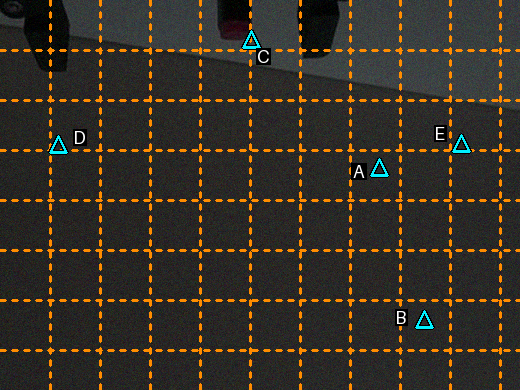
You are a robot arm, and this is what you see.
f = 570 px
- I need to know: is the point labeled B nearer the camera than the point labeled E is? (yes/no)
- Yes.
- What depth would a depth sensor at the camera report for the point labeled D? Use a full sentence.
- In this image, the depth of the point labeled D is roughly 437 millimetres.
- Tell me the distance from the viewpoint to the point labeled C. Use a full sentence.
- The distance between the lens and the point labeled C is 535 millimetres.
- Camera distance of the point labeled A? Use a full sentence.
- The picture puts the point labeled A at a depth of 612 millimetres.
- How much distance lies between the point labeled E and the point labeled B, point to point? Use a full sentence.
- The vector from the point labeled E to the point labeled B has a length of 244 millimetres.
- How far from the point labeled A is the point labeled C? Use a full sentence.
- distance from the point labeled C to the point labeled A is roughly 192 millimetres
